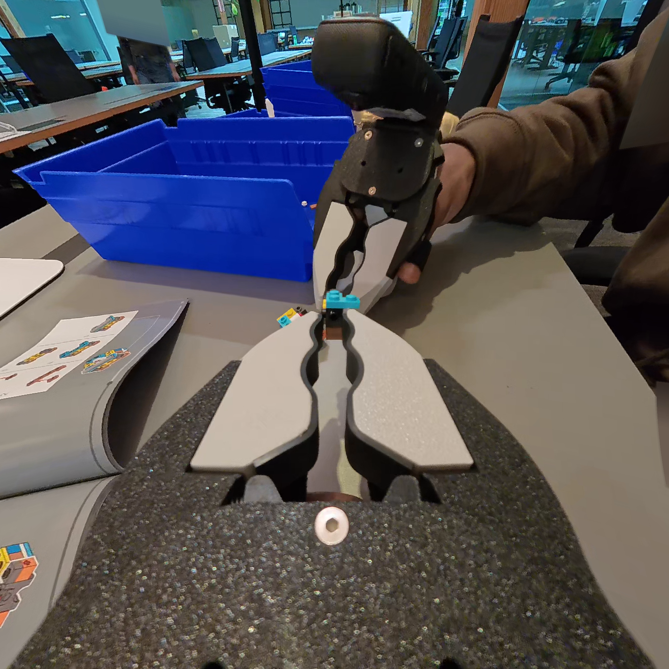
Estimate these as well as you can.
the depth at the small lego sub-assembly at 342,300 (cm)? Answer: Estimated at 13.1 centimetres.
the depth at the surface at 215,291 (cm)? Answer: Estimated at 29.2 centimetres.
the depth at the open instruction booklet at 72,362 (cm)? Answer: Estimated at 20.5 centimetres.
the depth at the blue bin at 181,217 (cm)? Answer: Estimated at 26.0 centimetres.
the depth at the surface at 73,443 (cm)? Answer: Estimated at 15.4 centimetres.
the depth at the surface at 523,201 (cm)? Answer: Estimated at 28.6 centimetres.
